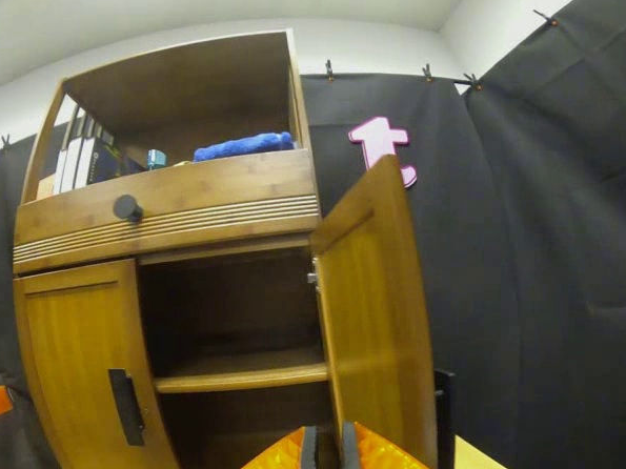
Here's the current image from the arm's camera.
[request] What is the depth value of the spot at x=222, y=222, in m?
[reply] Roughly 0.165 metres.
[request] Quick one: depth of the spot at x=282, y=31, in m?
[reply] Roughly 0.240 metres.
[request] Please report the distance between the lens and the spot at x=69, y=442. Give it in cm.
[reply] Roughly 12.4 centimetres.
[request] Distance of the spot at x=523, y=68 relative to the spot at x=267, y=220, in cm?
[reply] Roughly 48.3 centimetres.
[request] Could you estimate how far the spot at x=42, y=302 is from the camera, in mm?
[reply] Roughly 139 millimetres.
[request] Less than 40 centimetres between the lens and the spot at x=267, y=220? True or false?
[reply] True.
